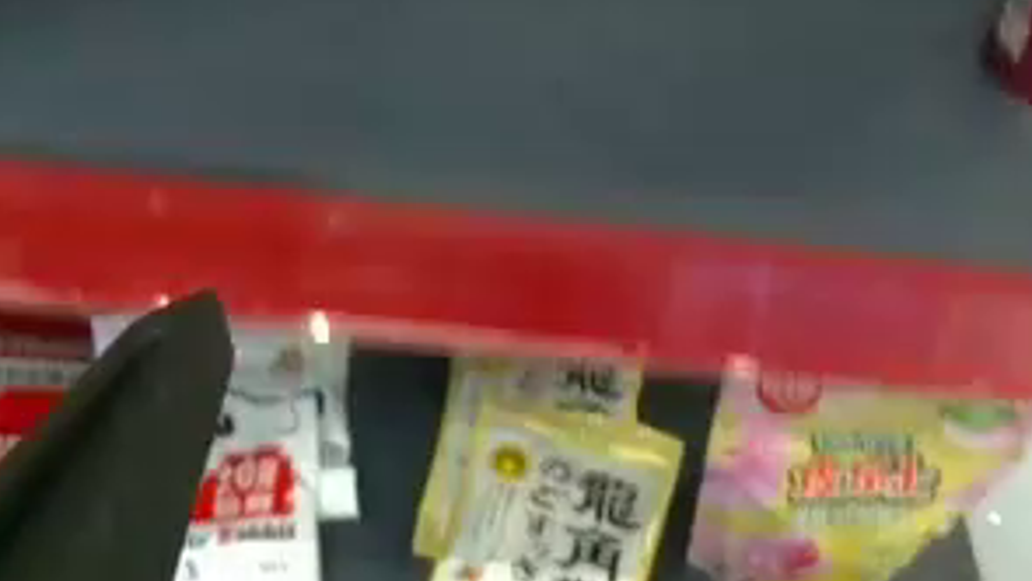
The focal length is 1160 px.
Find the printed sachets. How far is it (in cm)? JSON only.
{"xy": [550, 530], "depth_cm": 71.4}
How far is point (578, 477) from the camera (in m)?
0.74
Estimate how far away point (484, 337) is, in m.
0.33
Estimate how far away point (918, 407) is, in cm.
59.7
